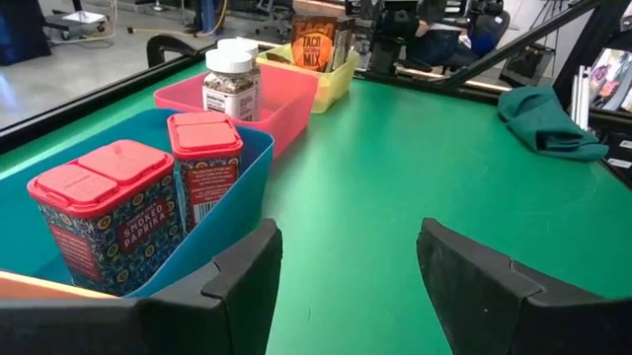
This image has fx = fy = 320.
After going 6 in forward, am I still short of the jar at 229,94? Yes
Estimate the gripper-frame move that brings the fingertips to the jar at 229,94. 10.6 cm left; 2.7 cm up; 25.2 cm forward
